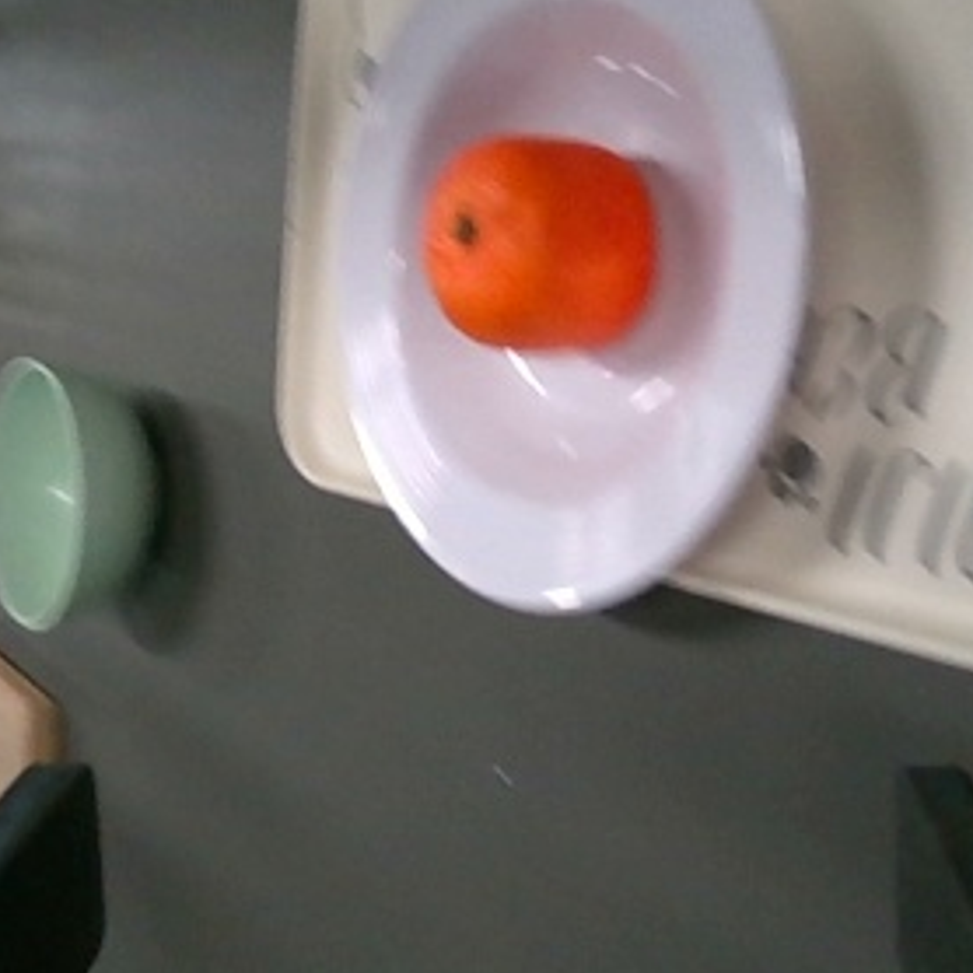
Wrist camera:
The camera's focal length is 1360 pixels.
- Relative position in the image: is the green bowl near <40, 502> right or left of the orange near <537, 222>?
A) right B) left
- B) left
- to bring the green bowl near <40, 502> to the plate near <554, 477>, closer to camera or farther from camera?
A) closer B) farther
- A) closer
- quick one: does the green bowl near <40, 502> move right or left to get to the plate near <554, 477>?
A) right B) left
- A) right
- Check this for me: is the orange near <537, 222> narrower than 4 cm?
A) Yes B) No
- B) No
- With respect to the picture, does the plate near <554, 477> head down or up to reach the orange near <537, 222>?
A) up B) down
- A) up
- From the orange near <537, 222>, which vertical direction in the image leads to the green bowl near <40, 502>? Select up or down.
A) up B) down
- B) down
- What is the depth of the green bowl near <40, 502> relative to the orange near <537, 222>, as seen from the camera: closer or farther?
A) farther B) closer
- A) farther
